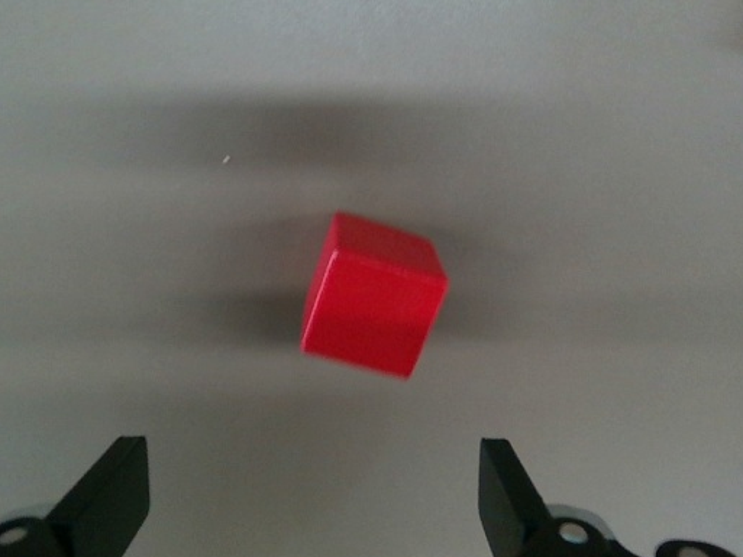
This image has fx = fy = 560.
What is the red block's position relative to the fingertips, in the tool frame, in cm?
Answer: right by 2.2, then up by 3.7, then forward by 6.6
